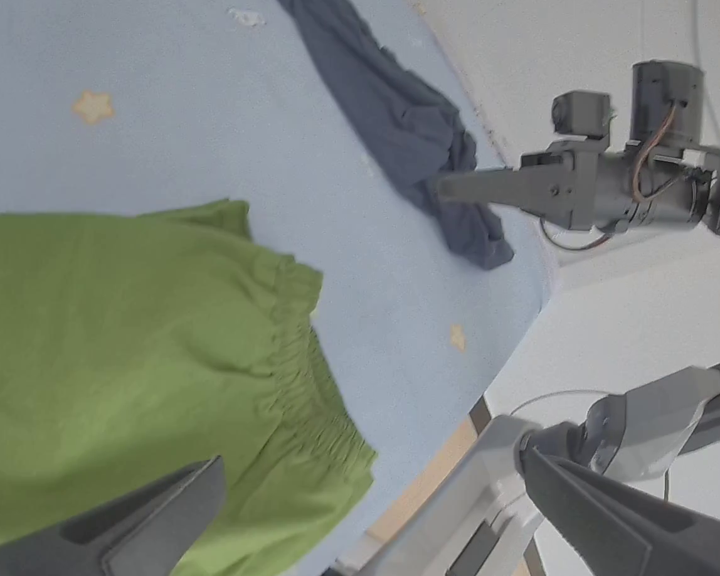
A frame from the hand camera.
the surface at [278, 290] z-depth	0.20 meters
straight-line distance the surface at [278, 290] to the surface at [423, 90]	0.44 meters
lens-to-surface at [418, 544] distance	0.26 meters
